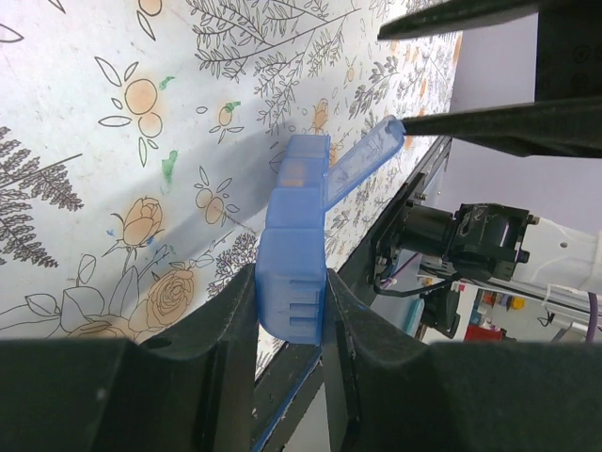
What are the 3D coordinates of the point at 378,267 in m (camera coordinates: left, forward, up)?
(-0.102, 0.445, -0.046)

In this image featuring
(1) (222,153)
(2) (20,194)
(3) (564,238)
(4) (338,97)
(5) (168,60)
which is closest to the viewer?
(2) (20,194)

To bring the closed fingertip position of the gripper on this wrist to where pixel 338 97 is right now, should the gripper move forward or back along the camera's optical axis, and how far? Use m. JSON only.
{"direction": "forward", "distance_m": 0.099}

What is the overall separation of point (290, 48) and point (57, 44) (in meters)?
0.12

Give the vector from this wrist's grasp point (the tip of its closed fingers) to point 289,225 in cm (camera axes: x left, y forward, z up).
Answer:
(0.0, -1.5, 1.9)

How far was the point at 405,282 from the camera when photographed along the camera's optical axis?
0.68 m

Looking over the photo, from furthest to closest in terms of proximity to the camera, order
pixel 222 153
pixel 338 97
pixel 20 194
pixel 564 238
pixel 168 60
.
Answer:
1. pixel 564 238
2. pixel 338 97
3. pixel 222 153
4. pixel 168 60
5. pixel 20 194

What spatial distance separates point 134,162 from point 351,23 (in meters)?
0.18

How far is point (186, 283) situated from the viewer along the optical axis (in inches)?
6.50

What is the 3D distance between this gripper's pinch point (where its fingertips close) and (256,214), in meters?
0.06

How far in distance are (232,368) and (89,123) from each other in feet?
0.28

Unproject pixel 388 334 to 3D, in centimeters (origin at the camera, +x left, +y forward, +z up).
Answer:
(-2.0, 7.9, -2.3)

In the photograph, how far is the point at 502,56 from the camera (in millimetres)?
575

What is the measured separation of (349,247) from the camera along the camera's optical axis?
34.9 centimetres

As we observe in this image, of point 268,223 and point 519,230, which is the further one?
point 519,230

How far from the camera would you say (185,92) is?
13.7 centimetres

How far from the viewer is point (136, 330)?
14.7cm

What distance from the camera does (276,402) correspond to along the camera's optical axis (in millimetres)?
301

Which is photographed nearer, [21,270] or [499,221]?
[21,270]

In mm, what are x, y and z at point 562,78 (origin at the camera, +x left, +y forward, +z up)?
(-112, 151, 63)

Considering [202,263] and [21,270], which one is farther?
[202,263]

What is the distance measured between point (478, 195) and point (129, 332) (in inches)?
28.64

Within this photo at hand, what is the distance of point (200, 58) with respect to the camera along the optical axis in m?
0.14

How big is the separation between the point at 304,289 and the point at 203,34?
101 millimetres

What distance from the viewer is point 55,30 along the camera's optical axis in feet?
0.31

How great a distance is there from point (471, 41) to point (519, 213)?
329 millimetres

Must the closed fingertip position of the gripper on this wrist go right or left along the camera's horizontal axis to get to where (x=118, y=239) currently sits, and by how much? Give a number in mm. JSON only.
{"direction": "left", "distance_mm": 60}
